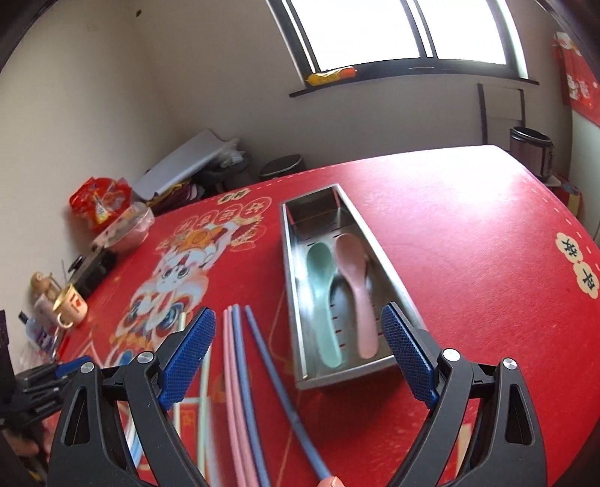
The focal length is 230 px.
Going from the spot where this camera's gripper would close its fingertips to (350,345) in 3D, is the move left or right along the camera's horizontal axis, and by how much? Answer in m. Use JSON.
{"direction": "right", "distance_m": 0.046}

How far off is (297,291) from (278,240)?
0.517 feet

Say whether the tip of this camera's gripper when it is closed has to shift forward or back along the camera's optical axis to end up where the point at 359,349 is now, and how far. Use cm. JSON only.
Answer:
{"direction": "forward", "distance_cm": 4.6}

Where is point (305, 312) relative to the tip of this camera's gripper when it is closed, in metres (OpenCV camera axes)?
(0.008, 0.021, 0.079)

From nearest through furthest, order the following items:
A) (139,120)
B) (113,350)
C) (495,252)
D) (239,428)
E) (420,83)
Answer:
(239,428) < (495,252) < (113,350) < (420,83) < (139,120)

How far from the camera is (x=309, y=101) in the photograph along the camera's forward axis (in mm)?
1015

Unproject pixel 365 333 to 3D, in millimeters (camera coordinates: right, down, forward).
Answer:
(59, 71, 180)

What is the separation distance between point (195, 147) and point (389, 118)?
1.057 m

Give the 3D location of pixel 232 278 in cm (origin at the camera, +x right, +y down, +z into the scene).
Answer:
(-9.1, 4.2, 32.4)

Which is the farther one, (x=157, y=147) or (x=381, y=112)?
(x=157, y=147)

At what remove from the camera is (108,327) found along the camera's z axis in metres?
0.334

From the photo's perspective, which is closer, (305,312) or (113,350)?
(305,312)

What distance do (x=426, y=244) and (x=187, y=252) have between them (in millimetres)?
426

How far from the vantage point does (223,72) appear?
3.150ft

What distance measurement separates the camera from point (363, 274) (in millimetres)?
236

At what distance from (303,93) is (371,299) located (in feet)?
3.734

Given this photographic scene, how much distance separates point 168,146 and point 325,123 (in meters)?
0.931

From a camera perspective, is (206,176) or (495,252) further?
(206,176)

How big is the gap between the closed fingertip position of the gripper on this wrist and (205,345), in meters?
0.054

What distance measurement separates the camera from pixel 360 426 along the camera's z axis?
131mm

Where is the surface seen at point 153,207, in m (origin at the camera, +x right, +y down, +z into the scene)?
(-0.605, -0.177, 0.848)

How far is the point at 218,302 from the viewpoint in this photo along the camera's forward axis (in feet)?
0.961

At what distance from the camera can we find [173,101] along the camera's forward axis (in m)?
1.090

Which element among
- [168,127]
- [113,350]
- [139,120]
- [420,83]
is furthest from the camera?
[168,127]

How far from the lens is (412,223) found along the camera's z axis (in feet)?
0.926

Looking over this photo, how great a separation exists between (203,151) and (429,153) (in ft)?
3.696

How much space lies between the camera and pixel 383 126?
101.4cm
